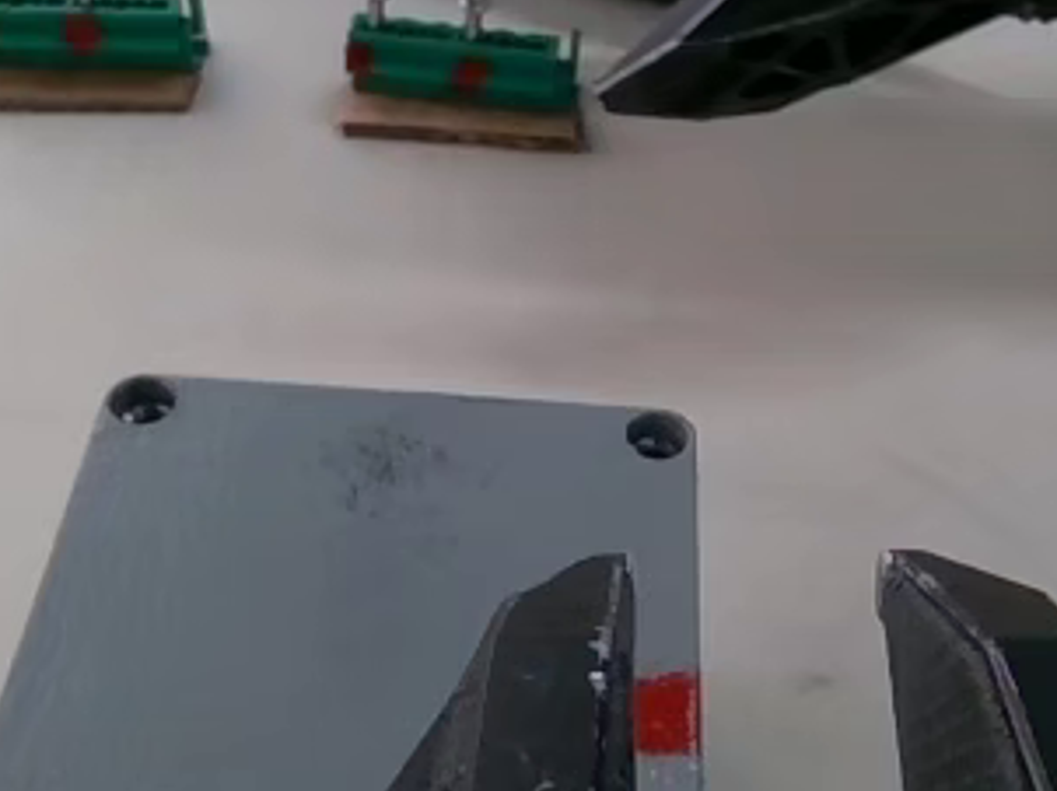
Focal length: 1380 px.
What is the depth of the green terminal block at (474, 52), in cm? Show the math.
True size: about 4.6 cm
Edge pixels: (347, 35), (576, 67)
Size in pixels = sqrt((576 - 347)^2 + (67 - 35)^2) = 231 px
Depth = focal length * true size / size in pixels = 1380 * 4.6 / 231 = 27.5 cm
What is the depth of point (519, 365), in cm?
24.3
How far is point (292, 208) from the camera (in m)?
0.26
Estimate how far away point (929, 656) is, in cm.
8.7
